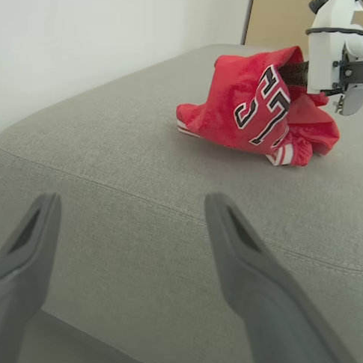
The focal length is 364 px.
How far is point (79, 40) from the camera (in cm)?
66.8
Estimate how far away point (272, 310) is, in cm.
6.9
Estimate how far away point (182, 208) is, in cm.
36.8
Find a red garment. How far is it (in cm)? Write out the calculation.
Location: (214, 108)
Edge pixels: (249, 56), (261, 154)
Size in pixels = sqrt((261 - 249)^2 + (154 - 56)^2) = 99 px
Physical size: about 10.2 cm
Distance from the camera = focal length * physical size / size in pixels = 364 * 10.2 / 99 = 37.5 cm
